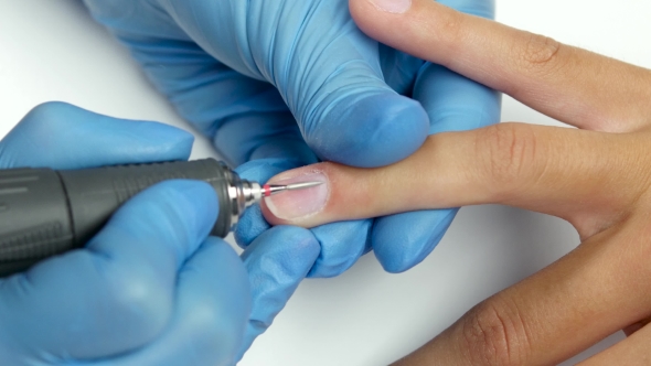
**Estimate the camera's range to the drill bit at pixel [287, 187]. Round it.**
Roughly 8 in.

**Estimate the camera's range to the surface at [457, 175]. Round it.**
Roughly 8 in.

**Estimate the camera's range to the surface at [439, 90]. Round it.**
Roughly 9 in.

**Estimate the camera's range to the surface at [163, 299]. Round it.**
Roughly 6 in.

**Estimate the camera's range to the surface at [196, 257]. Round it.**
Roughly 7 in.

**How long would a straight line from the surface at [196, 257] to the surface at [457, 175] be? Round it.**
Roughly 3 in.

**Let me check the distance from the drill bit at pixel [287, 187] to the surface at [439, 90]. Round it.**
Roughly 2 in.

